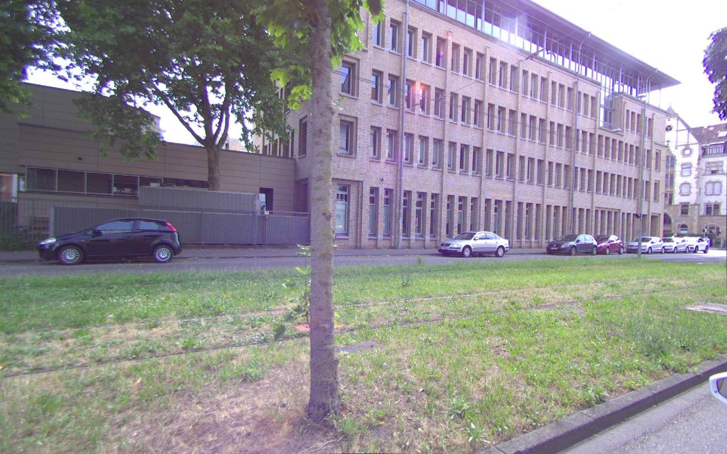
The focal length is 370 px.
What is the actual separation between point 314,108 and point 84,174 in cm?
2038

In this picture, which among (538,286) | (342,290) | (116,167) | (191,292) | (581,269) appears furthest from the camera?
(116,167)

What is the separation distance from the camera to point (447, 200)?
26.3 m

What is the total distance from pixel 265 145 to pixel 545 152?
22823 mm

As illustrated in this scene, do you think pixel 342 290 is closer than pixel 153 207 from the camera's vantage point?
Yes

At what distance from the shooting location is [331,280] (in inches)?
354

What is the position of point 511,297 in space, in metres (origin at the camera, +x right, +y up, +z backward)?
(2.91, -1.30, -7.47)

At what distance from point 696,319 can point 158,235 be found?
14.1 metres

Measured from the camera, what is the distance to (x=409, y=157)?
24.1 m

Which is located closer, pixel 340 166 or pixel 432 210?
pixel 340 166

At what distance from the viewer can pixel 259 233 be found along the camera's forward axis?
19159mm

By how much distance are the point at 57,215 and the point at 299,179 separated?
1154 centimetres

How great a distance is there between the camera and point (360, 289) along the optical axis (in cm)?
781

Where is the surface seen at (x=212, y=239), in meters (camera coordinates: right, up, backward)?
(-7.33, -0.46, -17.84)

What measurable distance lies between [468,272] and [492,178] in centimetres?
1921

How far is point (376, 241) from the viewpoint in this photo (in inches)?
897

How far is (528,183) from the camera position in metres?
30.3

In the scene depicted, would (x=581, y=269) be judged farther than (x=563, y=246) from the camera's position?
No

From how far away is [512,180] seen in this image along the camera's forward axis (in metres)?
29.1

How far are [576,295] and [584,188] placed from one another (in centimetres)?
3101

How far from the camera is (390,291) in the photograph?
303 inches

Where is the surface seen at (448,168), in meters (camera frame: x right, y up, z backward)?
(5.66, 4.03, -25.61)

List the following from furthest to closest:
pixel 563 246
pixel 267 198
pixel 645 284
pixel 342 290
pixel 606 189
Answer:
pixel 606 189, pixel 563 246, pixel 267 198, pixel 645 284, pixel 342 290
